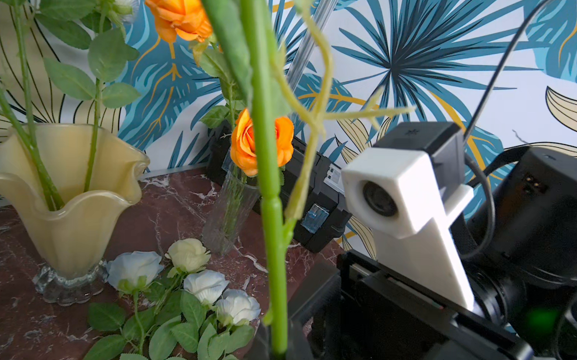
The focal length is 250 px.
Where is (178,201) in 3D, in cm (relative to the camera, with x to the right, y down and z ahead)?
(-27.2, 5.1, 59.8)

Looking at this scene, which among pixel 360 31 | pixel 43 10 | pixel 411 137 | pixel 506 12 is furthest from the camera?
pixel 360 31

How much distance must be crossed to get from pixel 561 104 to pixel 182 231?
0.822 meters

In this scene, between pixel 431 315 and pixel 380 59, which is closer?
pixel 431 315

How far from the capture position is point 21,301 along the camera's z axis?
0.326m

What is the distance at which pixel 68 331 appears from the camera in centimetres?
33.0

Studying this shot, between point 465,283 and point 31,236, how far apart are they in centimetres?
42.3

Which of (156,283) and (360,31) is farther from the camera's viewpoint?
(360,31)

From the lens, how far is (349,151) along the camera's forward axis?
0.792 meters

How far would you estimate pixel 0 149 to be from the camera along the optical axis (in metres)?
0.232

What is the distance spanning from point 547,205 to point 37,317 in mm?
546

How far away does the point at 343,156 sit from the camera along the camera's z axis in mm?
807

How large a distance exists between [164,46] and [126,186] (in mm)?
329

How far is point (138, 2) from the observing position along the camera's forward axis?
0.346 metres

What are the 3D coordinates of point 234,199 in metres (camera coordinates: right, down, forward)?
(-0.104, 0.036, 0.467)

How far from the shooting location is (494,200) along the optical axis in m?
0.162

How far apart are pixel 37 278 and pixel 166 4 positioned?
0.415 meters

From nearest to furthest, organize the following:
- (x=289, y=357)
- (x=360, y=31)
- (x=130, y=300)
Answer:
(x=289, y=357), (x=130, y=300), (x=360, y=31)

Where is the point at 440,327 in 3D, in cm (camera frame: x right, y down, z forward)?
(6.8, 6.2, 11.2)

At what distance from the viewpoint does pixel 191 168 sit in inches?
28.58

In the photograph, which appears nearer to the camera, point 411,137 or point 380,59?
point 411,137

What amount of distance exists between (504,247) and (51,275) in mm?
531

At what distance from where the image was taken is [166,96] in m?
0.557
